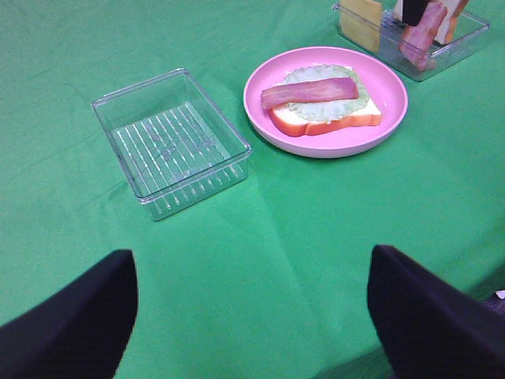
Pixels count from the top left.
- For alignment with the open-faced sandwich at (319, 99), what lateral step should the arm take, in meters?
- 0.096 meters to the right
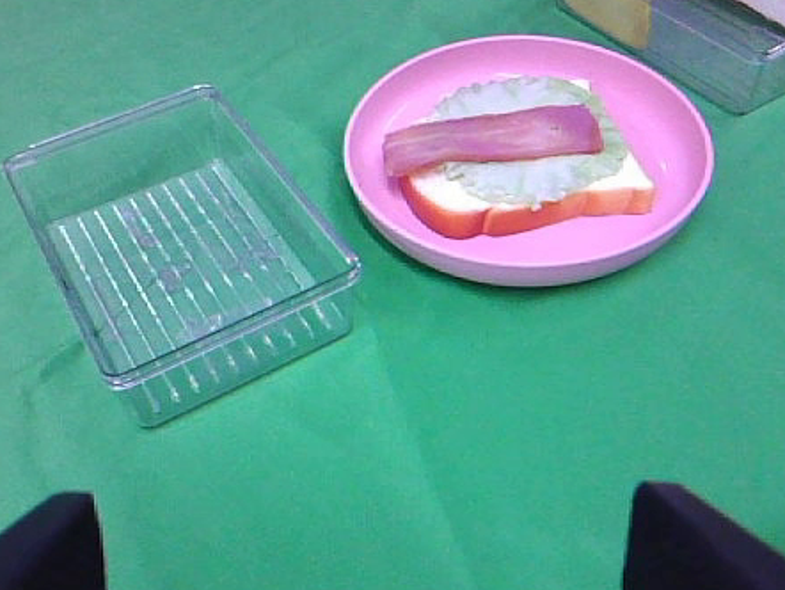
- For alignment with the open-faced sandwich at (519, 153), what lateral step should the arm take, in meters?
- 0.098 meters to the right
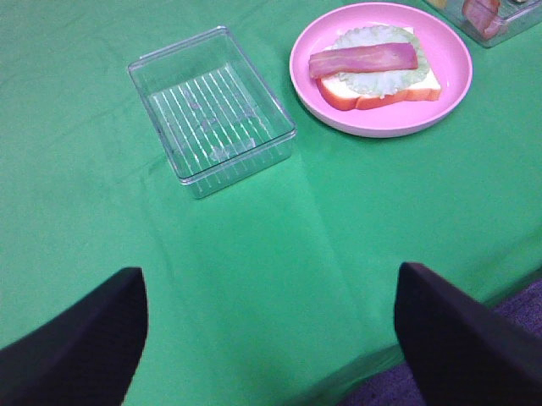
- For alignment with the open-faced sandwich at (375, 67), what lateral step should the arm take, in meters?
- 0.131 meters to the right
